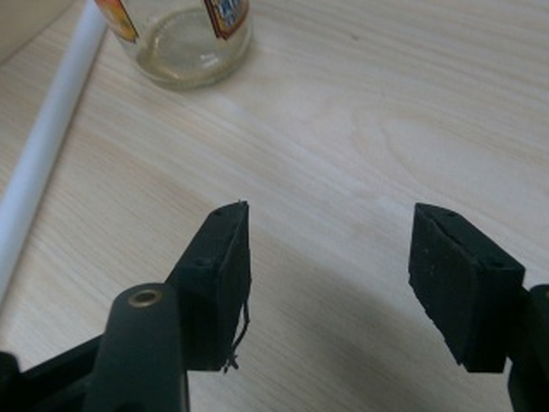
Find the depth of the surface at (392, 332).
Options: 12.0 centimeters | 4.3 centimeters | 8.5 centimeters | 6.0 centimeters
12.0 centimeters
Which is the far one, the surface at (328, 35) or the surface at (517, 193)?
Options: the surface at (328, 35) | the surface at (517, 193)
the surface at (328, 35)
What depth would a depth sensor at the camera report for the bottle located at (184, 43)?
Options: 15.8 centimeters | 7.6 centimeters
15.8 centimeters
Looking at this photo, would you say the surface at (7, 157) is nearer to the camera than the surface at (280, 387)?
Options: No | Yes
No
